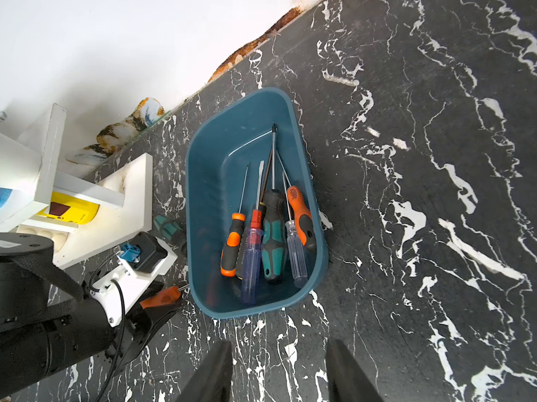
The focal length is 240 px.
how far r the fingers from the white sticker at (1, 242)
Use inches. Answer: around 10.7 in
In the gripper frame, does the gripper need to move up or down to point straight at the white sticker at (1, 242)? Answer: down
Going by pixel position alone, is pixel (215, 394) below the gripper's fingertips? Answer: yes
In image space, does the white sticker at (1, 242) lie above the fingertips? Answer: yes
